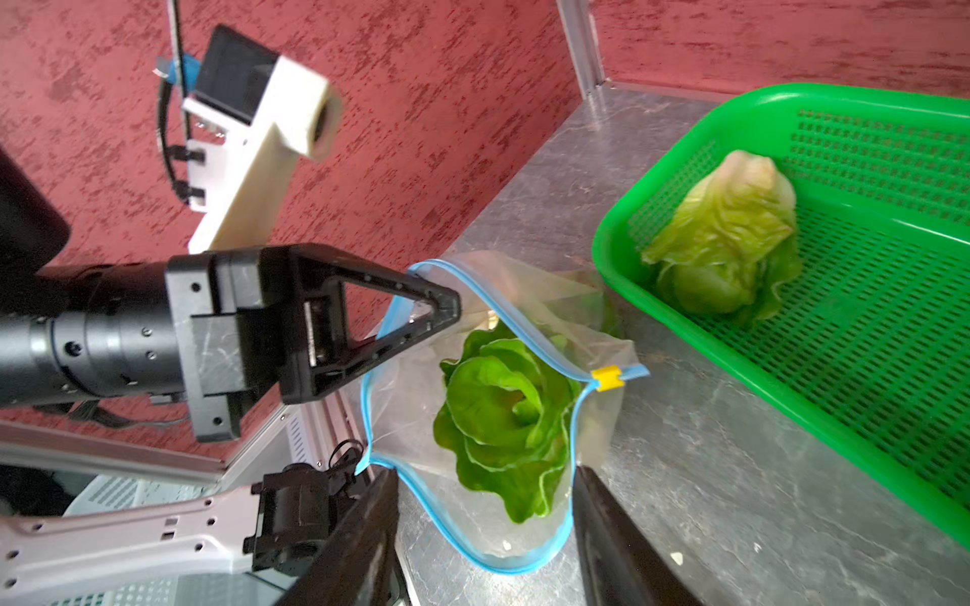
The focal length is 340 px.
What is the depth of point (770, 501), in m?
0.279
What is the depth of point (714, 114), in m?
0.367
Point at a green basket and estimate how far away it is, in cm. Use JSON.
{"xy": [860, 358], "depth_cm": 28.8}
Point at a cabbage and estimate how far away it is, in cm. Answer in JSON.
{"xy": [722, 259], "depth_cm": 27.7}
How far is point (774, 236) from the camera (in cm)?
27.0
